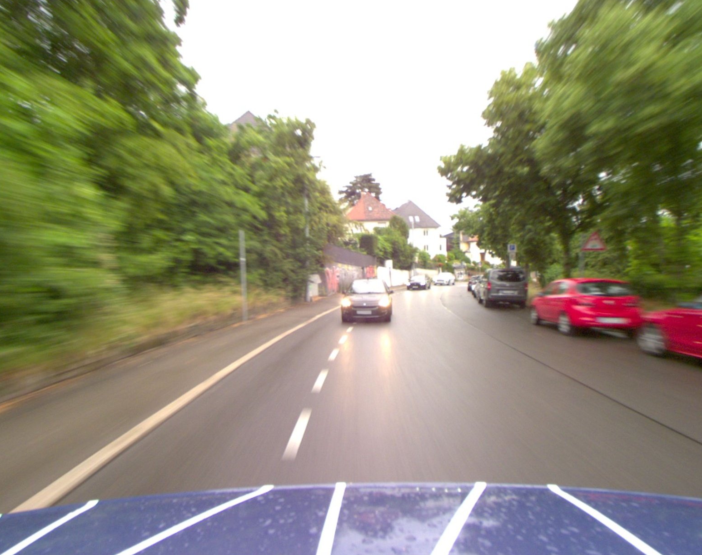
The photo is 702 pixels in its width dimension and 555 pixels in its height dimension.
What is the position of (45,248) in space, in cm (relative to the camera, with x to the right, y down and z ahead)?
(-483, -46, 641)

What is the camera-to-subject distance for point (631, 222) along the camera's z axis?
12106mm

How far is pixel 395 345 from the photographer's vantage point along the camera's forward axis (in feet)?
32.9

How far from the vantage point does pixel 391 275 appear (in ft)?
161

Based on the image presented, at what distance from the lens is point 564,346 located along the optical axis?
10.0 metres

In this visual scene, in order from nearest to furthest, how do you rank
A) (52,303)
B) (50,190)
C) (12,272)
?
(12,272) → (52,303) → (50,190)

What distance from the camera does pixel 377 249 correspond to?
4319cm

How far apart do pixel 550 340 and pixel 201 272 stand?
12.7 metres

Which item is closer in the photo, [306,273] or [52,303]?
[52,303]

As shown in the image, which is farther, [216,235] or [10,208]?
[216,235]

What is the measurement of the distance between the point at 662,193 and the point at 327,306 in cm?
1396

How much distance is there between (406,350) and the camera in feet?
30.6

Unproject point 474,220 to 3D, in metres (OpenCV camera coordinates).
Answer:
(11.90, -5.54, 40.39)

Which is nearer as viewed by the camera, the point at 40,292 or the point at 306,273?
the point at 40,292

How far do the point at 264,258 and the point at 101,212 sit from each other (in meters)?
9.88

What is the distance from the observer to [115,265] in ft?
30.2

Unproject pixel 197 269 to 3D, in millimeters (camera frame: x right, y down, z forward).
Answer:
(-6307, -330, 16744)

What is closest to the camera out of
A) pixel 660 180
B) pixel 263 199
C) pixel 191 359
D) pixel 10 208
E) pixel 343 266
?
pixel 10 208

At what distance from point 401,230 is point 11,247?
5181 cm

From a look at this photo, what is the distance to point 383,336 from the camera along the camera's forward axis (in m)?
11.5

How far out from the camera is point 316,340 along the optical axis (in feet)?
35.5

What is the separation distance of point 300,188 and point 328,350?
38.5 feet

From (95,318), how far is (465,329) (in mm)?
9746
